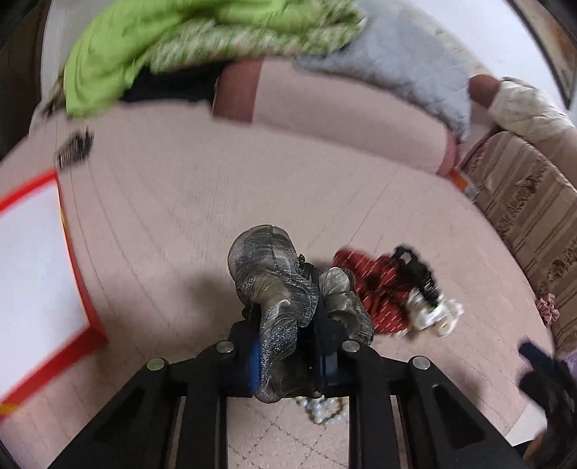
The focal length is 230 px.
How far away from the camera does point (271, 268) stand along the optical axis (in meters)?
0.11

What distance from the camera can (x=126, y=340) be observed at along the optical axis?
0.424 feet

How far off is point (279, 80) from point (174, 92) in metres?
0.26

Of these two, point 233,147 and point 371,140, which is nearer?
point 233,147

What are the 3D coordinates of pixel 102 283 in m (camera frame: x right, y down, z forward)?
(-0.163, 0.041, 0.150)

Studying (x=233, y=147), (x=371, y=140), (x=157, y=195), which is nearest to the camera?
(x=157, y=195)

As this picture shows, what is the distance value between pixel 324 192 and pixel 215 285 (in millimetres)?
227

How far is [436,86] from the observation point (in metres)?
0.52

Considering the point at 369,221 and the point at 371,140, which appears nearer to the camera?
the point at 369,221

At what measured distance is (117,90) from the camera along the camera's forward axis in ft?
1.19

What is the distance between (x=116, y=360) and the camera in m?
0.11

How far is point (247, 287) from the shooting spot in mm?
106

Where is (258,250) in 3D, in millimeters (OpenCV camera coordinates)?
(-14, 7, 108)

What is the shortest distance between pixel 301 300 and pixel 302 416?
0.10 m

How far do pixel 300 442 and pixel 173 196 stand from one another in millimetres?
278

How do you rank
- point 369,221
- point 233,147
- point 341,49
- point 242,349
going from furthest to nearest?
point 341,49 → point 233,147 → point 369,221 → point 242,349

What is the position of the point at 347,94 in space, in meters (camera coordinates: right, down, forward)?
(0.151, -0.363, 0.506)

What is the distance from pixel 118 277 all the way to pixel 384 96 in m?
0.71

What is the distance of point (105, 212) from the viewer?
203 mm

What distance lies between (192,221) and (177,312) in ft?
0.34

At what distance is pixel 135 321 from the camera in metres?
0.14

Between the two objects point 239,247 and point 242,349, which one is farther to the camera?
point 239,247

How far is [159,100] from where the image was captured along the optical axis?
0.44 m
